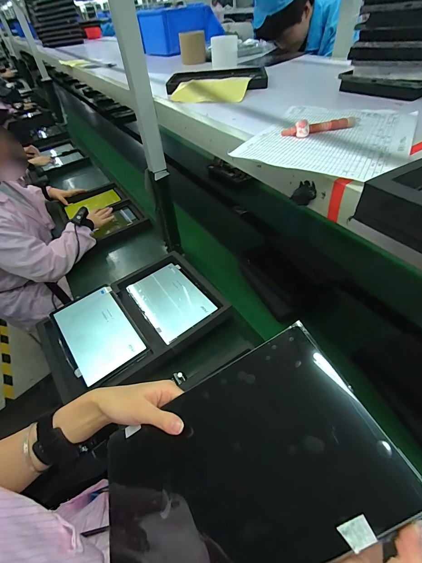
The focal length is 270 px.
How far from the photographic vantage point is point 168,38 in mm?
1472

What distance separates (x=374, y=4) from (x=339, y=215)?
47.9 cm

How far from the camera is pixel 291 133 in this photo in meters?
0.428

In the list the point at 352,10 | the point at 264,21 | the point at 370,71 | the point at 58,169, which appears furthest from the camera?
the point at 58,169

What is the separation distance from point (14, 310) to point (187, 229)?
2.487 feet

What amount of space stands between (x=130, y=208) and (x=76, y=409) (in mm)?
1055

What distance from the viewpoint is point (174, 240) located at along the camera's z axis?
939 mm

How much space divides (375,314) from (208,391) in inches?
23.73

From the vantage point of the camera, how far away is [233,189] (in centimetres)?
141.4

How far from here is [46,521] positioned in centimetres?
21.5

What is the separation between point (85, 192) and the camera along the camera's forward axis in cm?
134.9

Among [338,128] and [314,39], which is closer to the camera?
[338,128]

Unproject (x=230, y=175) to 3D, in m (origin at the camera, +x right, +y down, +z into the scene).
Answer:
(0.100, -0.535, 1.384)

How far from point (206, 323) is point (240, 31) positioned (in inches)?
98.05

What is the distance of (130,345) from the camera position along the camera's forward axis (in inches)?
26.08

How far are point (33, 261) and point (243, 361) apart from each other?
2.764 ft

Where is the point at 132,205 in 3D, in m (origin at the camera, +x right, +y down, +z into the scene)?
(-0.358, -0.346, 1.244)

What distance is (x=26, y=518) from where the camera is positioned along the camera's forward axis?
20.6 cm

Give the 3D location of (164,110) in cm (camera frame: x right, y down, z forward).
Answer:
(-10.8, -39.8, 63.6)

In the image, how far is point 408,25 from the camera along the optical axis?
48.7 centimetres

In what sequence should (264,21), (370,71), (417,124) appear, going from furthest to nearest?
(264,21), (370,71), (417,124)

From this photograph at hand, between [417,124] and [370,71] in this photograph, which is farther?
[370,71]

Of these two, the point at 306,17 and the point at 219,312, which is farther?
the point at 306,17
